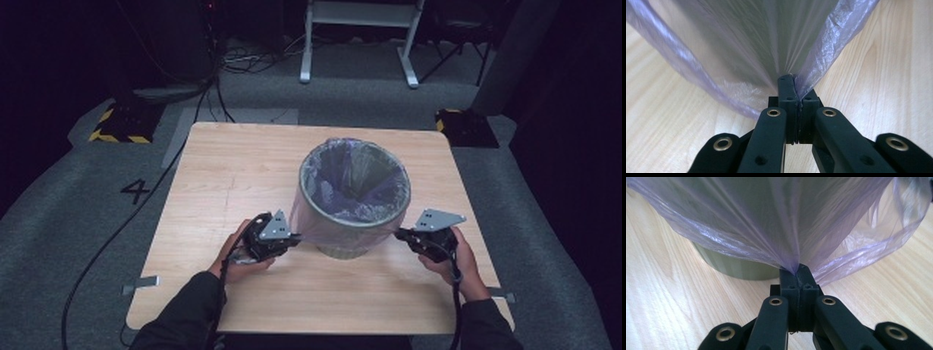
How far is it from pixel x=735, y=302 over to pixel x=693, y=251?
1: 0.625 m
2: 0.158 m
3: 0.079 m
4: 0.314 m
Answer:
3: 0.079 m
How far is it from pixel x=758, y=303 over to pixel x=891, y=248?
1: 0.210 m
2: 0.099 m
Answer:
1: 0.210 m
How far is it from pixel x=659, y=281 over to pixel x=661, y=219?
1: 0.055 m
2: 0.090 m
Answer:
2: 0.090 m
Which one's further back, pixel x=659, y=281 or pixel x=661, y=219?
1: pixel x=659, y=281
2: pixel x=661, y=219
Answer:
2: pixel x=661, y=219
I want the depth gap: how far behind pixel x=758, y=303 is pixel x=891, y=248?
1: 0.131 m
2: 0.070 m
Answer:
2: 0.070 m
In this picture, how far from the camera is pixel x=735, y=302?
1: 0.159 m
2: 0.110 m
Answer:
1: 0.159 m
